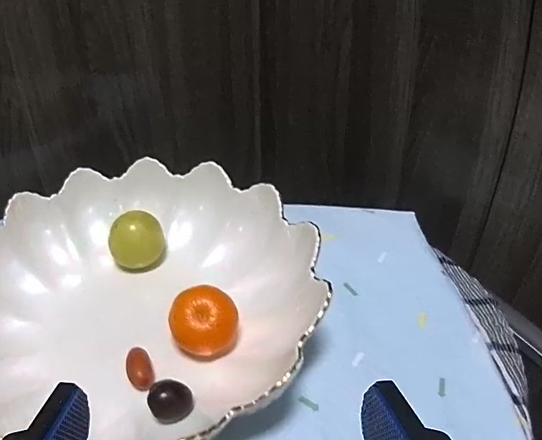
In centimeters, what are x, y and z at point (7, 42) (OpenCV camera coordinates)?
(-28.0, -20.5, 39.5)

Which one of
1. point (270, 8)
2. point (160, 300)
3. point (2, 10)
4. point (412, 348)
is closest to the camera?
point (412, 348)

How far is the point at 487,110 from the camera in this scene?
35.8 centimetres

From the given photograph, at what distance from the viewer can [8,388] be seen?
9.54 inches

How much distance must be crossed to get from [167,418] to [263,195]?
7.31 inches

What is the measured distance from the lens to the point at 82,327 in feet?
1.00

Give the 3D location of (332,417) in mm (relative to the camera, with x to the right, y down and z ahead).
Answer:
(41, 122, 256)

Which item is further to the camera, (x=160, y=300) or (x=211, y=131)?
(x=211, y=131)

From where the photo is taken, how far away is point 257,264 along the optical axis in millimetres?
342

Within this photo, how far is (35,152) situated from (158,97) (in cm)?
17.2

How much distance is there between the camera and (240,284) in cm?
34.1

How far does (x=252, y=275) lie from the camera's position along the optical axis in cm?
34.1

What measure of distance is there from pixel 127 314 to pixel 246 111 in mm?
409

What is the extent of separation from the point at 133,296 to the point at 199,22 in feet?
1.23

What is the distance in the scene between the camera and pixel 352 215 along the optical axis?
0.43 m

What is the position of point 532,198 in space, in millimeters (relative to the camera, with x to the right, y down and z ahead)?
(234, -25, 346)

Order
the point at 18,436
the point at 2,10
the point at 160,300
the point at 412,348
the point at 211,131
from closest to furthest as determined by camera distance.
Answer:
the point at 18,436
the point at 412,348
the point at 160,300
the point at 2,10
the point at 211,131

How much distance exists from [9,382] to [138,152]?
0.38m

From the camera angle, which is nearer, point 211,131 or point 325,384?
point 325,384

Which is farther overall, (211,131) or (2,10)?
(211,131)

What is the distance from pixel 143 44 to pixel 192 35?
68mm

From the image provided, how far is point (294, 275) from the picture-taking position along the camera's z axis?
11.99 inches

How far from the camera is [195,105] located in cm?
58.8
